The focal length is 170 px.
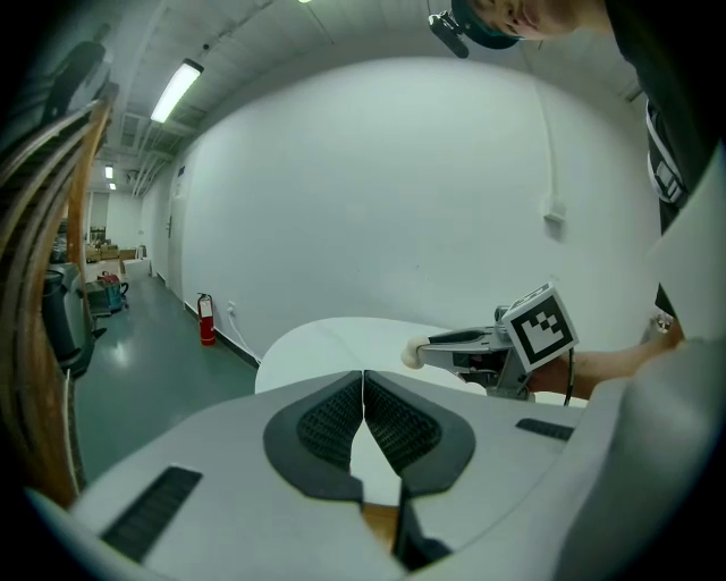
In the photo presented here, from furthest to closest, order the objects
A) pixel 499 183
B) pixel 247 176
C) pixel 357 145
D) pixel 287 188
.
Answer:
pixel 247 176 → pixel 287 188 → pixel 357 145 → pixel 499 183

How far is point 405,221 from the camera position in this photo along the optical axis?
674mm

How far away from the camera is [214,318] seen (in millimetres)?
1310

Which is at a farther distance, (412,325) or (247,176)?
(247,176)

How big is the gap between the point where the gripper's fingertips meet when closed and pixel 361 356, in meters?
0.312

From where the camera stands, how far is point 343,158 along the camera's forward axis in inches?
28.60

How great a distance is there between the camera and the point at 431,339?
9.91 inches

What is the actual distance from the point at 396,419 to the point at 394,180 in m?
0.794

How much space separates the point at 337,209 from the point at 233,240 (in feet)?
2.910

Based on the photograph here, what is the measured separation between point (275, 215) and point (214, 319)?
3.951ft

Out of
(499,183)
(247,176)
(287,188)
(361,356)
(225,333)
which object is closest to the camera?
(361,356)

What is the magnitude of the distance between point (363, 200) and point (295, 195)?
1.320 feet

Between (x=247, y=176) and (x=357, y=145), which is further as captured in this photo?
(x=247, y=176)

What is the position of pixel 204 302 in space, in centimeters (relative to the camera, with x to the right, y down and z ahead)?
(-130.0, 14.0, 113.5)

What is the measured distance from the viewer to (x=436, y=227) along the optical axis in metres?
0.637

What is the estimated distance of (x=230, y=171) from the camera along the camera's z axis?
1.039 meters

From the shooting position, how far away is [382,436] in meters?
0.082

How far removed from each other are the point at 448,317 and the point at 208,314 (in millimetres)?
1728

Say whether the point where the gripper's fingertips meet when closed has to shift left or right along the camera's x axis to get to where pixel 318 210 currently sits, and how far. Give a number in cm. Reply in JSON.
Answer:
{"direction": "left", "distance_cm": 22.3}

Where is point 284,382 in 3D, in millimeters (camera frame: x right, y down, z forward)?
(-138, 174, 269)

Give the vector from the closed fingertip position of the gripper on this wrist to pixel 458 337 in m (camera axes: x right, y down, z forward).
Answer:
(0.144, 0.028, 0.132)

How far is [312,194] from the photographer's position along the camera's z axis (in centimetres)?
80.6

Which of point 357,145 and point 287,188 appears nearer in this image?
point 357,145

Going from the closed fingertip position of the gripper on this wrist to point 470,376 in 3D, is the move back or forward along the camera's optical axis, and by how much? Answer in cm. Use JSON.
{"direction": "forward", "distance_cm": 8.1}

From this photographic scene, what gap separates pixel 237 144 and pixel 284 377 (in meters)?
1.759

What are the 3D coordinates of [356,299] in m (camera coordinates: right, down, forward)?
(-0.022, 0.062, 0.789)

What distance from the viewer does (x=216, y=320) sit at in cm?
130.7
